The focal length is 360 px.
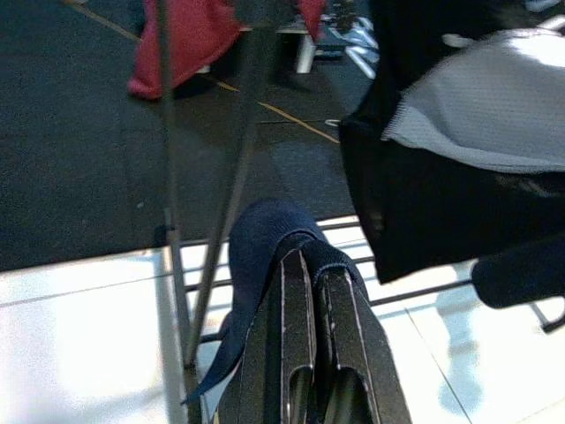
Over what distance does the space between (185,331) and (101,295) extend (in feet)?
0.883

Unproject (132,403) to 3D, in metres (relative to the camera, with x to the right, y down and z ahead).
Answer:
(-0.289, 0.359, 0.669)

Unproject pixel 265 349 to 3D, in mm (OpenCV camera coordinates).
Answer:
(-4, 27, 69)

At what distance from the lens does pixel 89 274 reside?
32.02 inches

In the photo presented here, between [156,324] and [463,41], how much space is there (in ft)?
2.456

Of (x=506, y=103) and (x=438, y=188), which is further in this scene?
(x=438, y=188)

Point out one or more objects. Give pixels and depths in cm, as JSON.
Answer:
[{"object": "navy cloth", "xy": [264, 233], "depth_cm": 12.6}]

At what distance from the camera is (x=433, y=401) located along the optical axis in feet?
2.608

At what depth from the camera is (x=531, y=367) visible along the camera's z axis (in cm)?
91.2

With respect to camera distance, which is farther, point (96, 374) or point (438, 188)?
point (96, 374)

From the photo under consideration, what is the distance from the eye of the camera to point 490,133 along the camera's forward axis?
272 mm

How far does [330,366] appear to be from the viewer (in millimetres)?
66

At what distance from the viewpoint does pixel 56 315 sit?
0.739 metres

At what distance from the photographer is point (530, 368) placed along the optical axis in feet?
2.983

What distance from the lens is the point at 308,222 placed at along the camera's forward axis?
12.9 centimetres

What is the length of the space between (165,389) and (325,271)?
2.417ft

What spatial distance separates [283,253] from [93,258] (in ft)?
2.832

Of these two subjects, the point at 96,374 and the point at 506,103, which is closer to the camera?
the point at 506,103
